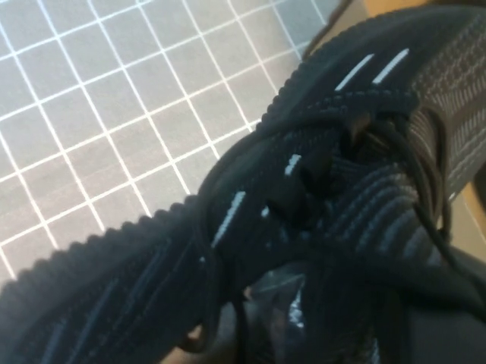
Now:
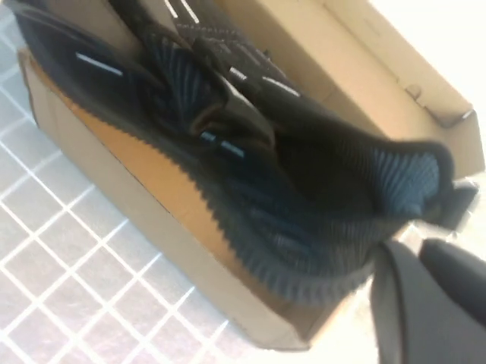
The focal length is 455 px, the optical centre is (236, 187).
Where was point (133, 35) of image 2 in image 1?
moved
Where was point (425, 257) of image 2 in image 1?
on the gripper
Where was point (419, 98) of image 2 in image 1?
out of view
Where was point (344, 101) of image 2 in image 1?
out of view
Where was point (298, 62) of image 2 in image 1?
out of view
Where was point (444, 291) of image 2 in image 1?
on the gripper
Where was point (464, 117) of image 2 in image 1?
out of view
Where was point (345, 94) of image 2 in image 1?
out of view
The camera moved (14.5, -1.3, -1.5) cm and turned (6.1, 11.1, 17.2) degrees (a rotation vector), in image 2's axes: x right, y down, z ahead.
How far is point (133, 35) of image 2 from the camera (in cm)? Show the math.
Match in image 1: it moved, so can't triangulate
Depth by eye ≈ 19.1 cm
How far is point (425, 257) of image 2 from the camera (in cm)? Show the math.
Match in image 1: it moves with the camera, so can't triangulate
Depth by eye ≈ 10.1 cm
